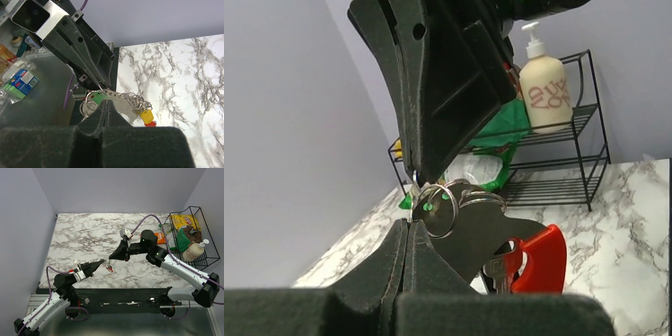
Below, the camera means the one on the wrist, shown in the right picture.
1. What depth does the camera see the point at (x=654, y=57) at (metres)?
0.687 metres
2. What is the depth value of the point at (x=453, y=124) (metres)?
0.193 metres
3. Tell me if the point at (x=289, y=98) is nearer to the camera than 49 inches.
Yes
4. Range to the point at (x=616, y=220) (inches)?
23.2 inches
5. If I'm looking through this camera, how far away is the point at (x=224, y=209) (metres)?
0.666 metres
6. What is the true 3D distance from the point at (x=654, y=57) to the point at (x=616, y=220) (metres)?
0.328 metres
